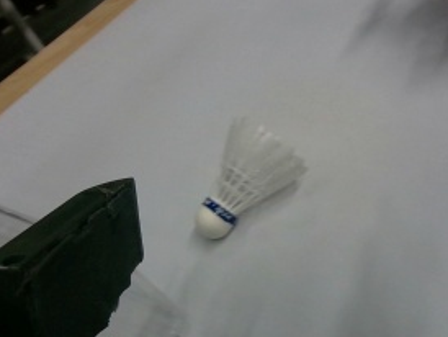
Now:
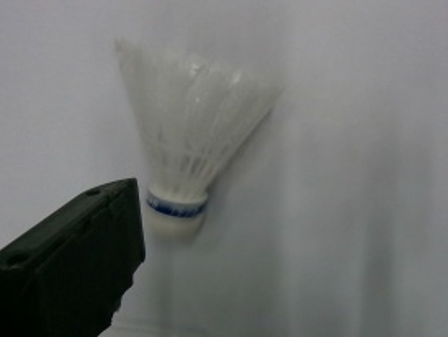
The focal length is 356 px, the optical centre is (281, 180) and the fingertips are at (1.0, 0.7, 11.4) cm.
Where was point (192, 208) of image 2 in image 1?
[228, 213]
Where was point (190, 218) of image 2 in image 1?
[224, 218]
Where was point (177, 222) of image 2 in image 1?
[215, 218]
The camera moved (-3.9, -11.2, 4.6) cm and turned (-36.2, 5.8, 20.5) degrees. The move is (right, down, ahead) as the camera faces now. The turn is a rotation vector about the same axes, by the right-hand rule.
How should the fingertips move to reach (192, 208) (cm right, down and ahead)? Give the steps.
In image 1: (228, 213)
Lens distortion: small
Corrected for the turn = (228, 213) rotated by (36.2, -5.8, -20.5) degrees = (152, 0)
Parallax in y = 0 − 208 = -208 px
Pixels from centre = 0 − 180 = -180 px
Depth = (focal length × move down − pixels from centre × move ahead) / parallax = (356 × (-11.2) − (-180) × 4.6) / (-208) = (-3987.2 − (-828)) / (-208) = -3159.2 / (-208) = 15.2 cm
Right of the camera = (x − centre x) × depth / focal length = (192 − 281) × 15.2 / 356 = -3.8 cm
Down from the camera = (y − centre y) × depth / focal length = (208 − 180) × 15.2 / 356 = 1.2 cm
From the fingertips = (right, down, depth) − fingertips = (-3.8, 1.2, 15.2) − (1.0, 0.7, 11.4) = (-4.8, 0.5, 3.8) cm
Between the fingers? no
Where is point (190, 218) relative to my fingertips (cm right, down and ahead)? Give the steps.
In image 1: (224, 218)
Lens distortion: small
Corrected for the turn = (224, 218) rotated by (36.2, -5.8, -20.5) degrees = (151, 7)
Parallax in y = 7 − 218 = -211 px
Pixels from centre = 7 − 180 = -173 px
Depth = (focal length × move down − pixels from centre × move ahead) / parallax = (356 × (-11.2) − (-173) × 4.6) / (-211) = (-3987.2 − (-795.8)) / (-211) = -3191.4 / (-211) = 15.1 cm
Right of the camera = (x − centre x) × depth / focal length = (190 − 281) × 15.1 / 356 = -3.9 cm
Down from the camera = (y − centre y) × depth / focal length = (218 − 180) × 15.1 / 356 = 1.6 cm
From the fingertips = (right, down, depth) − fingertips = (-3.9, 1.6, 15.1) − (1.0, 0.7, 11.4) = (-4.9, 0.9, 3.7) cm
Between the fingers? no
